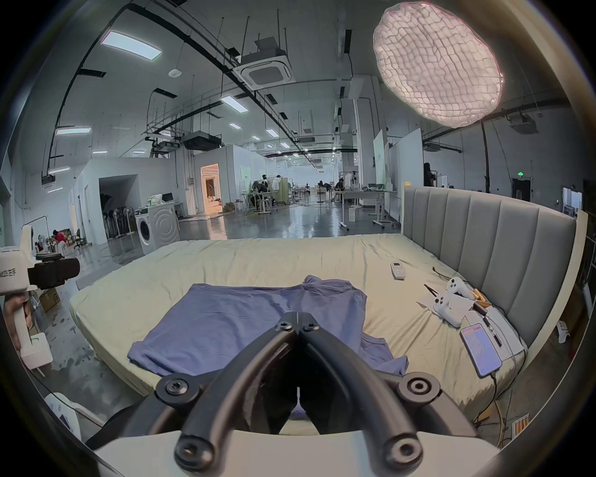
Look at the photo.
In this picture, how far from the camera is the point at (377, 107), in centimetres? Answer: 477.4 cm
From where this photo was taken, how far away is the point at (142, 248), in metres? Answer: 2.353 m
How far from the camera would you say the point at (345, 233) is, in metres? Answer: 3.118 m
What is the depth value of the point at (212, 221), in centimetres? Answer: 560.6 cm
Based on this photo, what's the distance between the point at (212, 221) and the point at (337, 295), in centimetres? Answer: 596.7 cm
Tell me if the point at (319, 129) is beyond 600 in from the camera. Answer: No
